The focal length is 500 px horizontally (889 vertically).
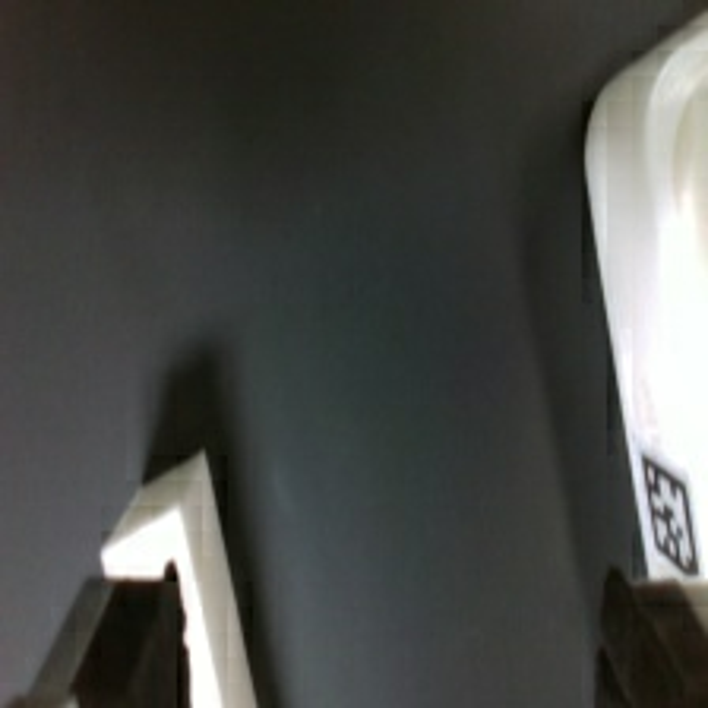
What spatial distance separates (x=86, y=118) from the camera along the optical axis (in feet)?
0.47

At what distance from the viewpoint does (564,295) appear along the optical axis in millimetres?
162

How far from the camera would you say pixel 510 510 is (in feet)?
0.55

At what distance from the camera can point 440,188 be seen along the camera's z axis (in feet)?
0.51

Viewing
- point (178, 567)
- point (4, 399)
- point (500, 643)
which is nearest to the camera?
point (178, 567)

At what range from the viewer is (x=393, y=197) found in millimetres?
154

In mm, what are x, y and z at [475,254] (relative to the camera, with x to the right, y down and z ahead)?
(37, -17, 158)

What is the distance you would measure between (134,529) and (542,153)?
0.13m

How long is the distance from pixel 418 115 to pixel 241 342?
0.220 feet

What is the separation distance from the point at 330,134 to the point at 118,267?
67 mm

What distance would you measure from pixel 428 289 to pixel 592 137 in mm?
57

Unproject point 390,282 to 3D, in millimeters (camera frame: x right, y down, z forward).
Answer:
(10, -12, 157)

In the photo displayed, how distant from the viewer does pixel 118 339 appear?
150 millimetres

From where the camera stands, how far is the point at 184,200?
0.488 ft

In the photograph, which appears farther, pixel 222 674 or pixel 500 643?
pixel 500 643

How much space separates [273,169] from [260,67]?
0.055 feet

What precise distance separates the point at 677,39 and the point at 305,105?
0.366 ft

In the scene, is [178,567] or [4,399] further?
[4,399]

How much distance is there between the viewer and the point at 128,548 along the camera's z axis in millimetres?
122

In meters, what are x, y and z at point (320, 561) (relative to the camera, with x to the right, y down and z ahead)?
(-0.012, 0.039, 0.162)

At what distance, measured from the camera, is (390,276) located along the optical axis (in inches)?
6.16

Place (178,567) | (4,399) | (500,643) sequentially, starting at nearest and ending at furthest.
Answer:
1. (178,567)
2. (4,399)
3. (500,643)
